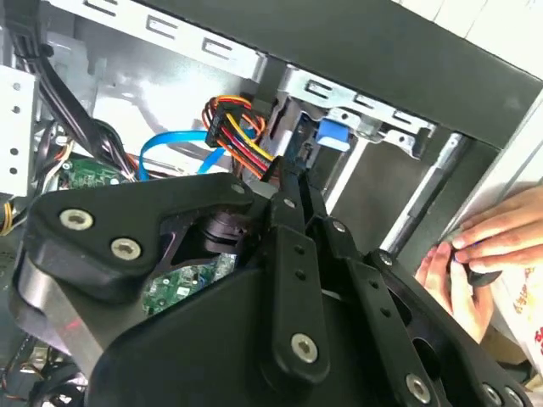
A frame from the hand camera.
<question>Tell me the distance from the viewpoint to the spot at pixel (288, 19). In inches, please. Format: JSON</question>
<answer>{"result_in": 5.2}</answer>
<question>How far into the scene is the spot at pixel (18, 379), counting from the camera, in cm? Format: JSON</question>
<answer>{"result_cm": 34.2}</answer>
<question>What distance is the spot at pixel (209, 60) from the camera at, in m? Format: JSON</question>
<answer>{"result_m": 0.138}</answer>
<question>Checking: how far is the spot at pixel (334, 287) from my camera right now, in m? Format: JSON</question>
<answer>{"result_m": 0.103}</answer>
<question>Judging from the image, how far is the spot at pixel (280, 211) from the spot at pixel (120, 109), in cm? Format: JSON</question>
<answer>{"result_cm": 24.9}</answer>
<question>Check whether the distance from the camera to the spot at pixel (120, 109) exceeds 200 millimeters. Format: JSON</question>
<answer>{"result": true}</answer>
